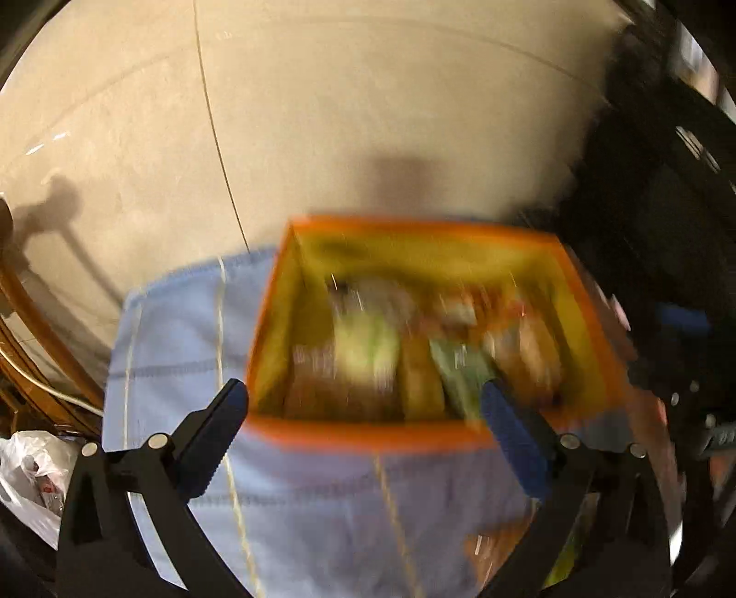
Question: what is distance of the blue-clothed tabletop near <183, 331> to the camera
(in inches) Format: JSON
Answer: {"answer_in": 11.5}

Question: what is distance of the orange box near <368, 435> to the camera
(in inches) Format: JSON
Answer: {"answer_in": 6.9}

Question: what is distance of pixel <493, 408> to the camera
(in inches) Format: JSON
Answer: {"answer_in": 3.4}

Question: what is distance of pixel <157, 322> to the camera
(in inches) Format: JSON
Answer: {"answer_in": 11.7}

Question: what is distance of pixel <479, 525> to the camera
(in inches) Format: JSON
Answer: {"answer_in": 7.1}

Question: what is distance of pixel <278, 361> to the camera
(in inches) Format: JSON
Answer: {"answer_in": 9.2}

